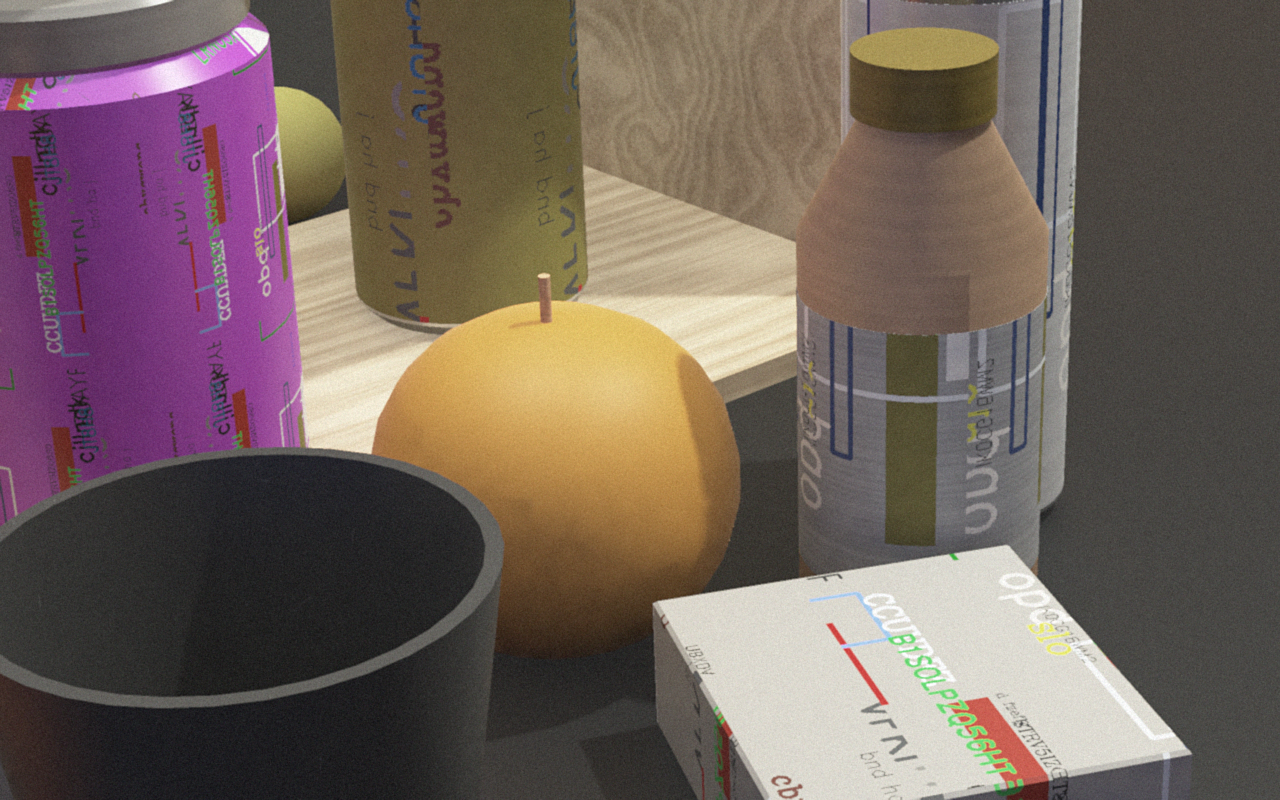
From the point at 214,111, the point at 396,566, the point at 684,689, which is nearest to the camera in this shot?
the point at 396,566

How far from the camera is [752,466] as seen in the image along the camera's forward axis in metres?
0.627

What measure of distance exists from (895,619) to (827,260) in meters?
0.074

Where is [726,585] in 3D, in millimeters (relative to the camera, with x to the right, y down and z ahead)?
(20, 42, 571)

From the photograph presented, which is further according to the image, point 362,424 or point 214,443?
point 362,424

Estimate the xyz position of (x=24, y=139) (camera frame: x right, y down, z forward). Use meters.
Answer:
(-0.130, -0.055, 0.531)

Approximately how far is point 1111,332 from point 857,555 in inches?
7.61

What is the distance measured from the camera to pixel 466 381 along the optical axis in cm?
51.2

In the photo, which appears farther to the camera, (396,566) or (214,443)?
(214,443)

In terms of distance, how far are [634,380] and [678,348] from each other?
0.078ft

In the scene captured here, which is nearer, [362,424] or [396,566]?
[396,566]

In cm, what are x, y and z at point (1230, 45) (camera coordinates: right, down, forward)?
(22.1, -13.3, 94.1)

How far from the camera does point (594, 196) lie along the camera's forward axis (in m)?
0.791

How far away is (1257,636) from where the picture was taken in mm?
541

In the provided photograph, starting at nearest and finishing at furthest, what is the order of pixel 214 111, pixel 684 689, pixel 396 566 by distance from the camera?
pixel 396 566
pixel 684 689
pixel 214 111

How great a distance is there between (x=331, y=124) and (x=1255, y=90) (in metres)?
0.332

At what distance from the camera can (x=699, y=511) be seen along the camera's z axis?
51.5 centimetres

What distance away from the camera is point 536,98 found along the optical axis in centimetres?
66.8

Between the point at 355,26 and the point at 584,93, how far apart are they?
6.13 inches

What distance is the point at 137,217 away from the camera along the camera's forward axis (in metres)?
0.543

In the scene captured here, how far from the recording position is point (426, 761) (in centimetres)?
38.2

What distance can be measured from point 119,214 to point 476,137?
144 millimetres

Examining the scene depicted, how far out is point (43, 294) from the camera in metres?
0.545
